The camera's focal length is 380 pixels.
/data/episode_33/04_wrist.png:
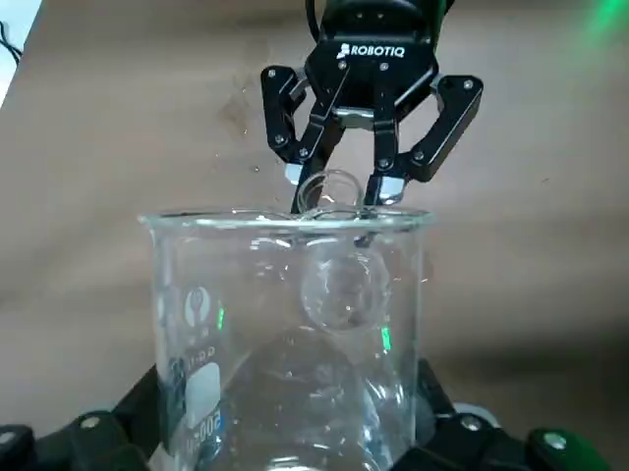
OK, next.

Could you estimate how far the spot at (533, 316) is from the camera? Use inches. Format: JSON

{"answer_in": 13.4}

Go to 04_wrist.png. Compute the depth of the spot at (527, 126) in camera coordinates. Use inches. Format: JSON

{"answer_in": 18.2}

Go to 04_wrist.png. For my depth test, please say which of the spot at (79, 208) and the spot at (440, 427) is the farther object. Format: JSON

{"answer": "spot at (79, 208)"}

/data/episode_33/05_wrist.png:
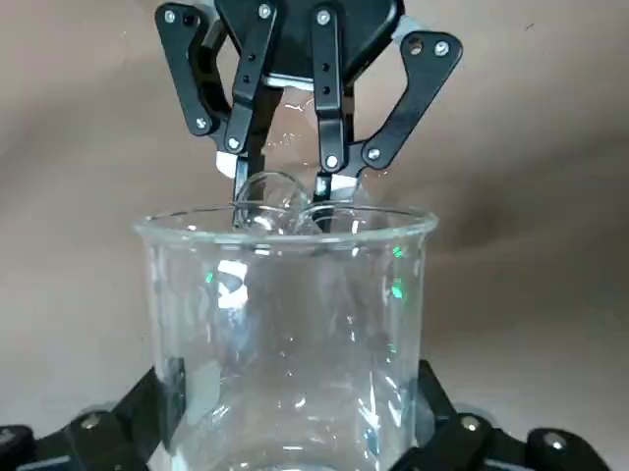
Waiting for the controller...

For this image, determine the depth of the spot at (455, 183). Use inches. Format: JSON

{"answer_in": 13.2}

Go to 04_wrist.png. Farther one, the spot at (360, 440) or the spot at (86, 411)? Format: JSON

{"answer": "spot at (86, 411)"}

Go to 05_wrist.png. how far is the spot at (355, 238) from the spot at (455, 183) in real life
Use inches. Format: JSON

{"answer_in": 6.6}

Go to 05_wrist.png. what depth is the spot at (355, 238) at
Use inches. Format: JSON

{"answer_in": 8.3}

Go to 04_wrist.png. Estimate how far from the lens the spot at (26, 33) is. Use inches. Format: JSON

{"answer_in": 23.1}

